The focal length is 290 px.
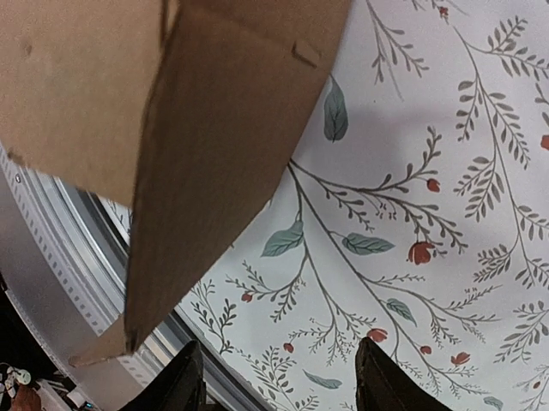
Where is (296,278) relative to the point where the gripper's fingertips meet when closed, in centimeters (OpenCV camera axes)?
(0.9, -1.3, 5.7)

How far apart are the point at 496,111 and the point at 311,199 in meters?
0.091

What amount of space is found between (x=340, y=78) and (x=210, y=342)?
0.190m

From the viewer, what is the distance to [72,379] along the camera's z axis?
1.451 feet

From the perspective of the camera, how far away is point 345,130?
117mm

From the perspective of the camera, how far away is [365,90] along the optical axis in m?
0.109

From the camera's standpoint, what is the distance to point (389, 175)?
0.384ft

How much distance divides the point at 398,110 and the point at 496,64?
0.159 ft

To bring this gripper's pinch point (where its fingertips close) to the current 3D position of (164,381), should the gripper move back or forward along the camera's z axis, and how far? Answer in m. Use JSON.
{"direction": "back", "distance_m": 0.029}

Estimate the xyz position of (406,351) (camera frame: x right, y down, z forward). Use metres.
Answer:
(0.075, 0.085, 0.143)

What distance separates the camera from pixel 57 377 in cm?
48.7

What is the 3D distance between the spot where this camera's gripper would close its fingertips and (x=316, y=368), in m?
0.097

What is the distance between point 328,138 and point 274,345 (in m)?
0.133

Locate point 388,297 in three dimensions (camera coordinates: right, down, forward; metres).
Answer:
(0.057, 0.047, 0.136)

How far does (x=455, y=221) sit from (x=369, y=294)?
0.183ft

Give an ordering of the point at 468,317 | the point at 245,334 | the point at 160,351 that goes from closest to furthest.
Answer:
the point at 468,317
the point at 245,334
the point at 160,351

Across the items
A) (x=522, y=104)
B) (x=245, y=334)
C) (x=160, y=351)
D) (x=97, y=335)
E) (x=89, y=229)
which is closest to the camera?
(x=522, y=104)

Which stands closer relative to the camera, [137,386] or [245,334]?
[245,334]

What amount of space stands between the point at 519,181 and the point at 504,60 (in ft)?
0.169

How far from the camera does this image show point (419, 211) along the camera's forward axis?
0.385 ft

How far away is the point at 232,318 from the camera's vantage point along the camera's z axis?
17.7 cm

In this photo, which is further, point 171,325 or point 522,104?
point 171,325

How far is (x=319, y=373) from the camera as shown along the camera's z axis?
170 mm

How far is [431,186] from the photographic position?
112 mm

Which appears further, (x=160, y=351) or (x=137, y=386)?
(x=137, y=386)

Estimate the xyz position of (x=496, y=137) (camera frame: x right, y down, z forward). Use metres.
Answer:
(0.091, -0.027, 0.095)

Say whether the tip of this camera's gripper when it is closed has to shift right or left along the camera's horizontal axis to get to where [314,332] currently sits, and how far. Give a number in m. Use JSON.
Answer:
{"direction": "right", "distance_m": 0.021}
